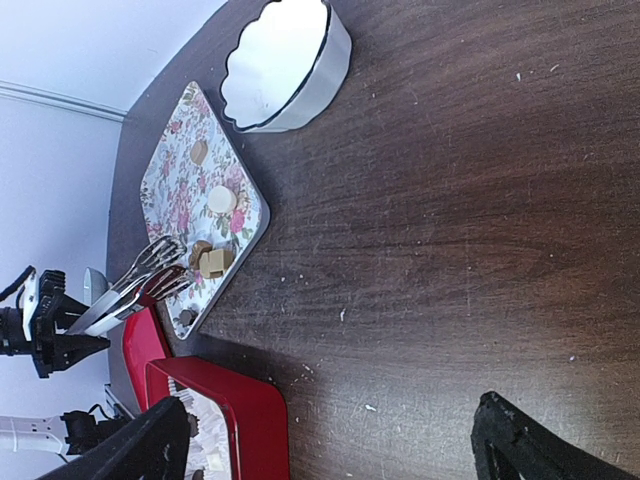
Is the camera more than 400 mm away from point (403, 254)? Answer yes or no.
No.

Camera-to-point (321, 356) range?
245 mm.

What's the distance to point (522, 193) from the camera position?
163 mm.

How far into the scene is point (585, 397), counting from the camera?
126 mm.

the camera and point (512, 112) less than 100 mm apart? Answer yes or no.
No.

